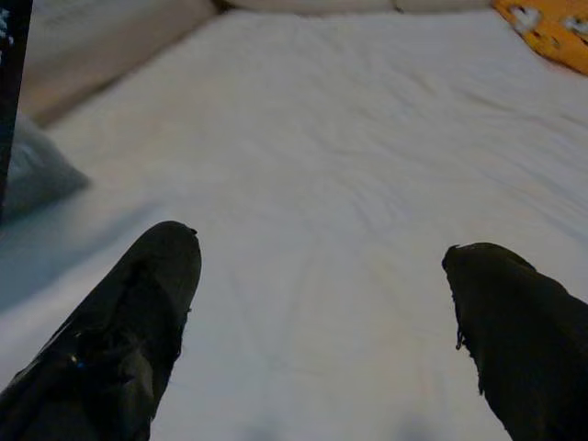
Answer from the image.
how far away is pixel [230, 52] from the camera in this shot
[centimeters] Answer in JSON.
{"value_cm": 77.2}
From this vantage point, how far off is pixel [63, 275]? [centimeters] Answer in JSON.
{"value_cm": 33.4}
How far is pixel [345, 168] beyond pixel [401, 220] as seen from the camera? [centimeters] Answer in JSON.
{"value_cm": 7.1}
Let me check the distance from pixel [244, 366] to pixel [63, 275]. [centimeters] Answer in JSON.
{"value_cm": 19.2}
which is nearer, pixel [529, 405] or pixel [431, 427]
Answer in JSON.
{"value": "pixel [529, 405]"}
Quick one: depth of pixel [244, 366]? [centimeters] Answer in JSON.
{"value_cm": 26.6}
